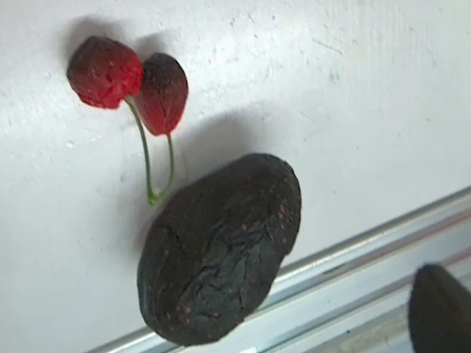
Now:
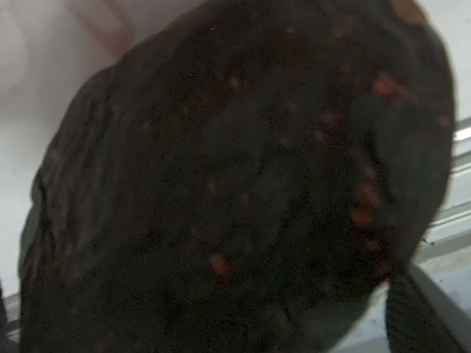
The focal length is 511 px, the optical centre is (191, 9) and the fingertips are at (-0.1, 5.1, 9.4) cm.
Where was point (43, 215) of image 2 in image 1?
[168, 238]
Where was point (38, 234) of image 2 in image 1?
[168, 242]
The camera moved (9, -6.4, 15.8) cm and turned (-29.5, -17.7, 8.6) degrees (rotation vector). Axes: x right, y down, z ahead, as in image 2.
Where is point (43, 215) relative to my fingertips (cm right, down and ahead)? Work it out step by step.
In image 1: (168, 238)
Lens distortion: small
With the camera's turn undone = (168, 238) rotated by (29.5, 17.7, -8.6) degrees = (341, -48)
Disparity in x = 341 - 43 = 298 px
Pixels from centre = 341 - 191 = 150 px
Depth = (focal length * move right - pixels from centre * move ahead) / disparity = (511 * 9 - 150 * 15.8) / 298 = (4599 - 2370) / 298 = 2229 / 298 = 7.5 cm
Right of the camera: about -2.2 cm
Down from the camera: about 2.8 cm
Offset = (right, down, depth) - fingertips = (-2.2, 2.8, 7.5) - (-0.1, 5.1, 9.4) = (-2.1, -2.3, -1.9) cm
Between the fingers? no
